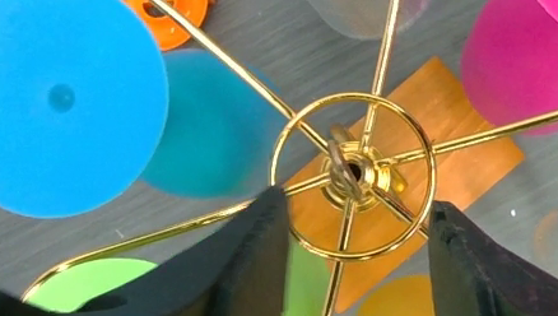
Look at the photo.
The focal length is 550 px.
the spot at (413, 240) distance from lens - 0.471 m
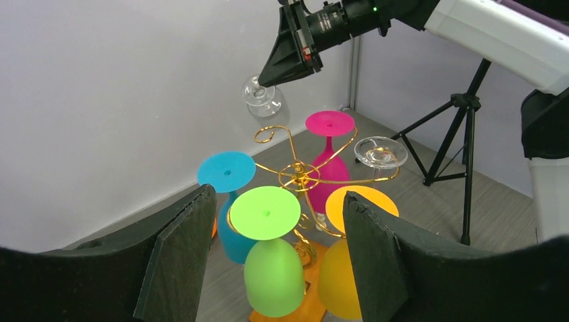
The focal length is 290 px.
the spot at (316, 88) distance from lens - 1.030 m
